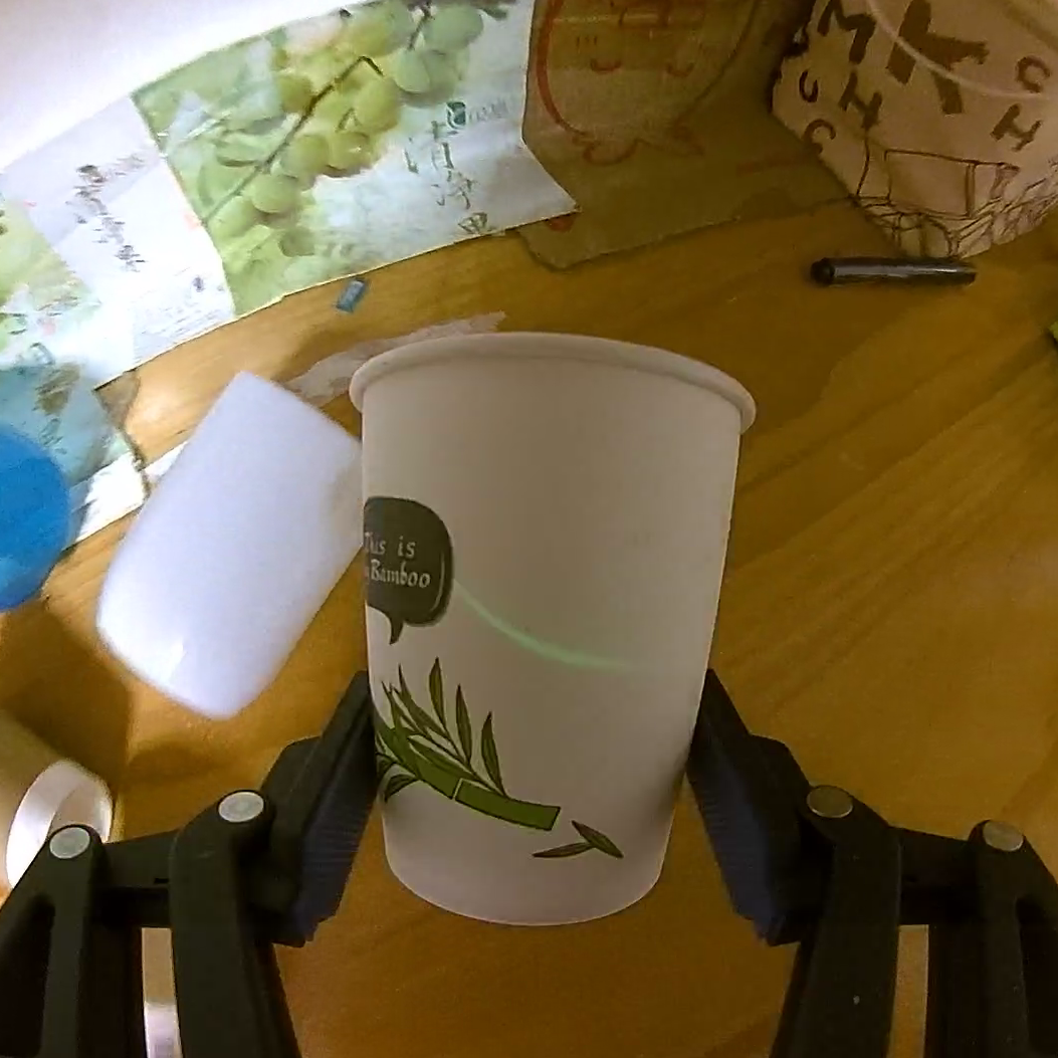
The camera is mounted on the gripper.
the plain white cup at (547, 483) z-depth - 0.076 metres
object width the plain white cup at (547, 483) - 0.052 metres
